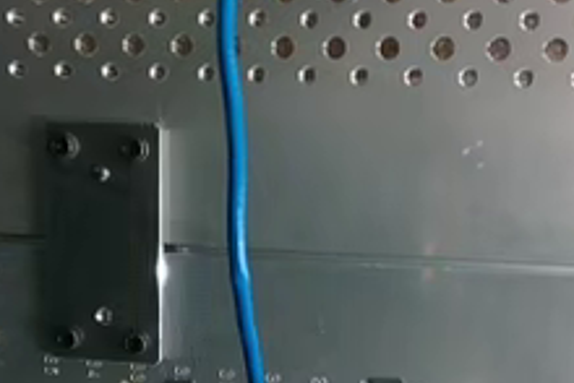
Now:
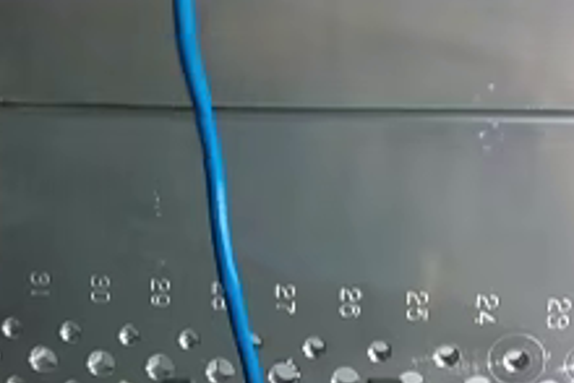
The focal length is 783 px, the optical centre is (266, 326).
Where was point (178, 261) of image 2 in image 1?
[333, 365]
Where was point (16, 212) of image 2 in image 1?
[213, 325]
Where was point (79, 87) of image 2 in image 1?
[269, 238]
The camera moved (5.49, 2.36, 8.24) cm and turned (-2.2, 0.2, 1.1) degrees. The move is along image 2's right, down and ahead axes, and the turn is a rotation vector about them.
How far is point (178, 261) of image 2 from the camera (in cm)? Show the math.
Match in image 1: (333, 365)
Lens distortion: small
Without the rotation = (333, 365) rotated by (2.2, -0.2, -1.1) degrees = (331, 334)
Shift in x = 331 − 178 = 153 px
Pixels from centre = 331 − 266 = 65 px
Depth = (focal length × move right − pixels from centre × move ahead) / shift = (783 × 5.49 − 65 × 8.24) / 153 = (4298.67 − 535.6) / 153 = 3763.07 / 153 = 24.6 cm
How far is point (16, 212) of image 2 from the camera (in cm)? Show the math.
Match in image 1: (213, 325)
Lens distortion: small
Without the rotation = (213, 325) rotated by (2.2, -0.2, -1.1) degrees = (210, 296)
Shift in x = 210 − 16 = 194 px
Pixels from centre = 210 − 266 = -56 px
Depth = (focal length × move right − pixels from centre × move ahead) / shift = (783 × 5.49 − (-56) × 8.24) / 194 = (4298.67 − (-461.44)) / 194 = 4760.11 / 194 = 24.5 cm
